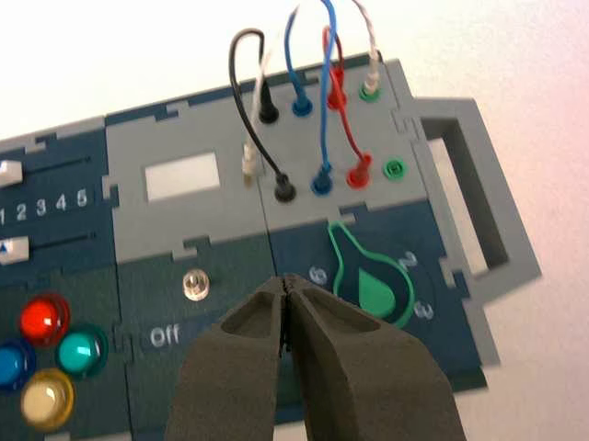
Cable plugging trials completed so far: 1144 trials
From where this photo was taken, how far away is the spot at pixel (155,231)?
Roughly 24.4 centimeters.
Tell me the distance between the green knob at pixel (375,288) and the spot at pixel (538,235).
Roughly 18.7 centimeters.
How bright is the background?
Very bright, nearly white
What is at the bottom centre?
Dark gripper fingers
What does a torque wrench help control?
How tightly a fastener is turned
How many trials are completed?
1144 cable plugging trials have been completed so far.
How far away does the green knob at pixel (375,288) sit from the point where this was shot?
Roughly 21.0 centimeters.
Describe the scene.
A grey and dark blue panel made of interlocking pieces lies on a pale surface, seen from above. It holds coloured plug cables, sliders, round coloured buttons, a small metal switch and a green pointer-like part. Dark gripper fingers reach in from the bottom edge.
